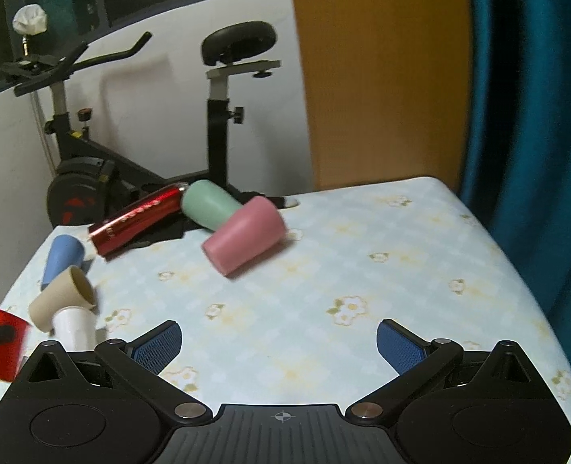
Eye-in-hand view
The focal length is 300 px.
estimated depth of the point at x=154, y=165: 117.4 centimetres
range the point at x=277, y=187 to the point at x=482, y=256: 98.4 centimetres
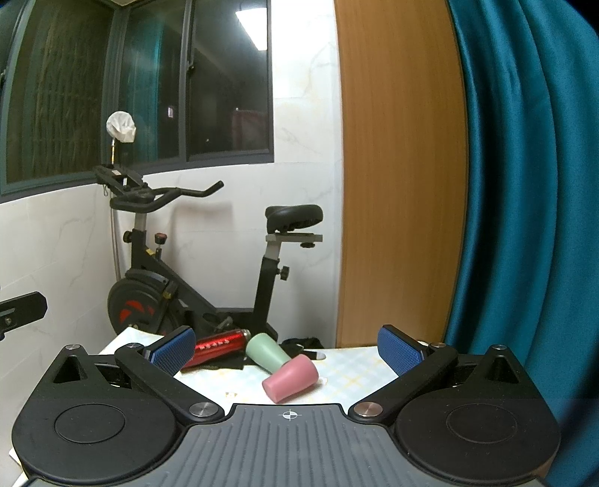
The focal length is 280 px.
estimated depth of the point at x=346, y=221: 62.3 centimetres
range the point at x=324, y=154 to the point at x=127, y=368: 121.1 centimetres
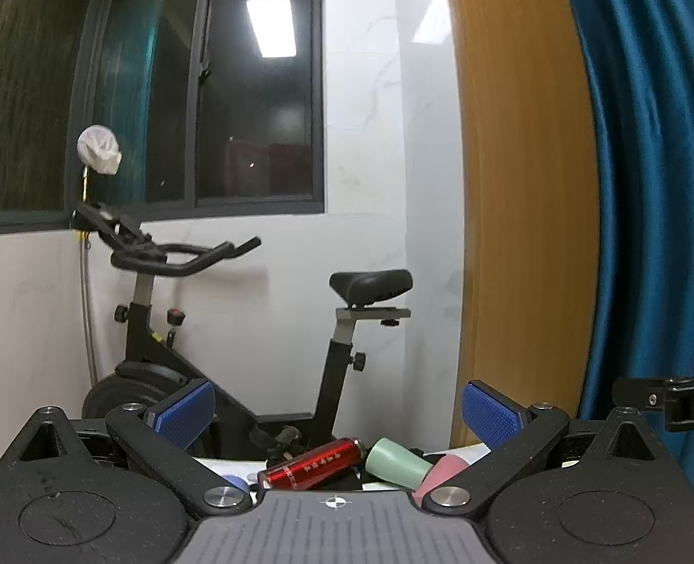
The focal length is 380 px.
estimated depth of the point at x=649, y=144: 57.0 centimetres
range the point at x=408, y=144 to the point at x=108, y=181: 114.1 centimetres
